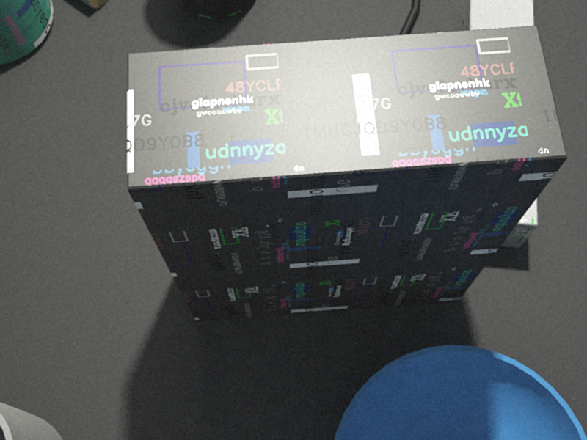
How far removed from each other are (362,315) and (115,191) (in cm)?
18.7

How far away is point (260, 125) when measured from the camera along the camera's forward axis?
11.66 inches

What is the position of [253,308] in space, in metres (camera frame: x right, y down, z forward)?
(-0.024, 0.054, 0.465)

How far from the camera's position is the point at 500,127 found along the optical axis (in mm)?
295

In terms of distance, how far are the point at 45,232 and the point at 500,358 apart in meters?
0.30

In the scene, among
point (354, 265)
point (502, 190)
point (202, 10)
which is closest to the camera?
point (502, 190)

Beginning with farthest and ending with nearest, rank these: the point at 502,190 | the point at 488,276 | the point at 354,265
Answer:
the point at 488,276
the point at 354,265
the point at 502,190

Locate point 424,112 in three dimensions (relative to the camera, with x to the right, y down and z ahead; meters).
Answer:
(0.051, -0.042, 0.298)

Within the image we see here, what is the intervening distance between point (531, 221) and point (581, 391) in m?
0.11

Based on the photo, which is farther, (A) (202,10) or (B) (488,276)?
(A) (202,10)

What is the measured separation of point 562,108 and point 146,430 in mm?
356

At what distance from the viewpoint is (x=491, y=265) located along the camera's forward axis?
0.50m

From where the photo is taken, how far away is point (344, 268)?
40.3cm

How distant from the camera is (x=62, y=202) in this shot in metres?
0.52

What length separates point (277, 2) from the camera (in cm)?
57.4

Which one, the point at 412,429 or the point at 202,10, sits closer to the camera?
the point at 412,429

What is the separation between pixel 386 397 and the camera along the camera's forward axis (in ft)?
1.47

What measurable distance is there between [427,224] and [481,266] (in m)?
0.09

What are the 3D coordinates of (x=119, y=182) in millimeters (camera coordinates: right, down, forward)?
(-118, -26, 521)

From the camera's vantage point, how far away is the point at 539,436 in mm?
442

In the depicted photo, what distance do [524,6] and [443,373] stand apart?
0.26 metres

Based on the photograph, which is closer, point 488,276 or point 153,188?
point 153,188

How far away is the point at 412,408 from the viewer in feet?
1.50
